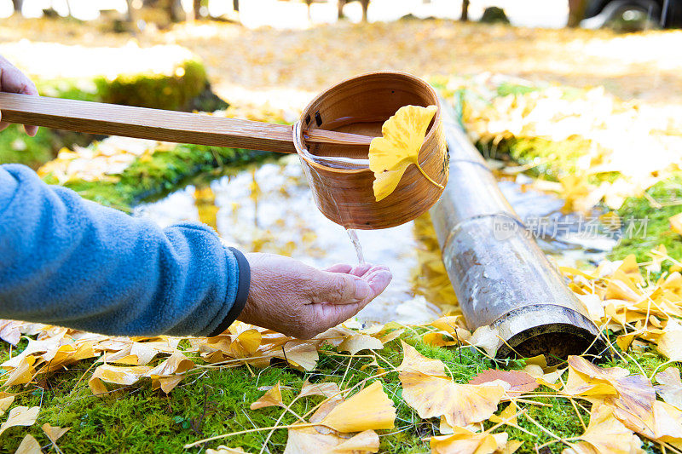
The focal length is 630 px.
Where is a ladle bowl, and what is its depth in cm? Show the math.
Location: (351, 162)
Edge pixels: (365, 75), (373, 228)
Span in pixels = √((373 - 365)² + (228 - 75)²) = 153 px
Real span ≈ 16.5 cm
Distance from the camera = focal length · real span / span in pixels = 630 · 16.5 / 153 = 67.9 cm
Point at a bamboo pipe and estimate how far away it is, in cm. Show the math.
Location: (502, 265)
Edge pixels: (441, 104), (556, 357)
Span in pixels = √((556 - 441)² + (357 - 104)²) = 278 px
Real span ≈ 34.2 cm
Distance from the camera = focal length · real span / span in pixels = 630 · 34.2 / 278 = 77.5 cm
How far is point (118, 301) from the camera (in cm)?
54.4
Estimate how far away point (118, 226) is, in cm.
55.2
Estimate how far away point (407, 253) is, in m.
1.14
